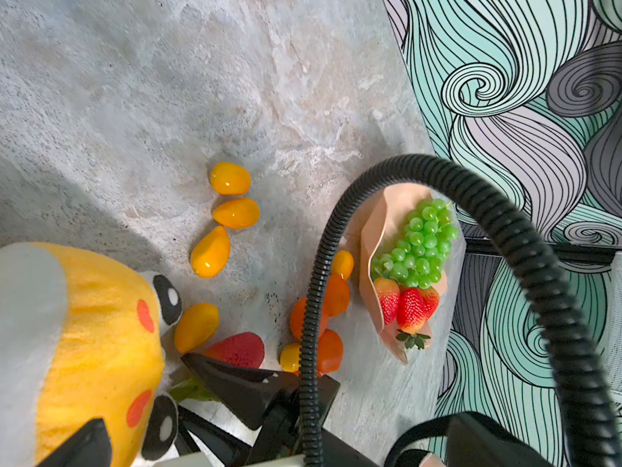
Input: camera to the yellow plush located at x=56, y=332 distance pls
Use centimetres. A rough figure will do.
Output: 12 cm
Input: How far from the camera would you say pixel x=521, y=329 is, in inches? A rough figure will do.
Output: 35 in
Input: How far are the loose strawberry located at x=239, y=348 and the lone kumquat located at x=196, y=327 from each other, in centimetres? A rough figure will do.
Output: 4 cm
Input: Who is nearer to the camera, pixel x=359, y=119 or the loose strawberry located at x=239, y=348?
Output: The loose strawberry located at x=239, y=348
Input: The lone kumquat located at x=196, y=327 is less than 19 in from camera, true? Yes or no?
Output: Yes
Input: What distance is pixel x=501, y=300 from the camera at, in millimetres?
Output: 930 mm
